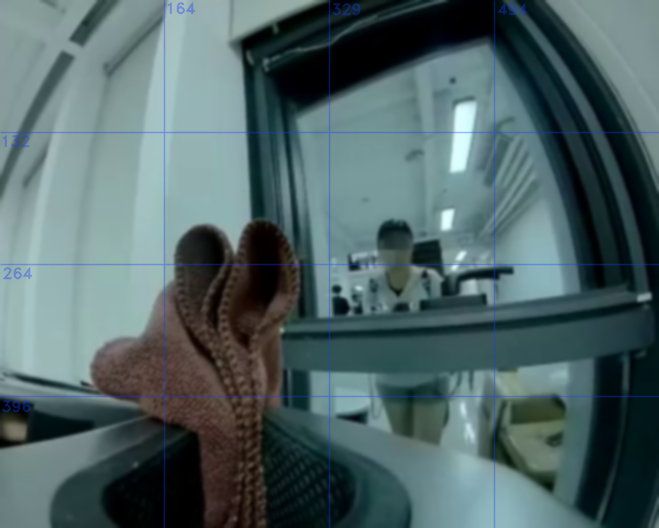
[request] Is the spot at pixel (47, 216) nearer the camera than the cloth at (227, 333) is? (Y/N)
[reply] N.
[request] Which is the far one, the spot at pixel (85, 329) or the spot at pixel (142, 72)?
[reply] The spot at pixel (142, 72).
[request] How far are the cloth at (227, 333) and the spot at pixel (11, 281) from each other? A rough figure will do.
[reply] 2.79 m.
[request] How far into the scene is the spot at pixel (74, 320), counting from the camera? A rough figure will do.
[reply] 0.75 m.
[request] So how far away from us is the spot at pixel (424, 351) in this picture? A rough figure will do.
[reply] 0.47 m.
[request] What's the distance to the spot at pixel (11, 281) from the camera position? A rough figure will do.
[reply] 1.24 m.
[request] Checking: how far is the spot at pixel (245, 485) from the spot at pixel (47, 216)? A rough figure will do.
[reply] 1.29 m.
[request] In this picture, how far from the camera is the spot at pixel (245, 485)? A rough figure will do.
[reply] 0.08 m.
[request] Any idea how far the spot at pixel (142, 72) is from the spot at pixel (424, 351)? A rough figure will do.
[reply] 1.41 m.
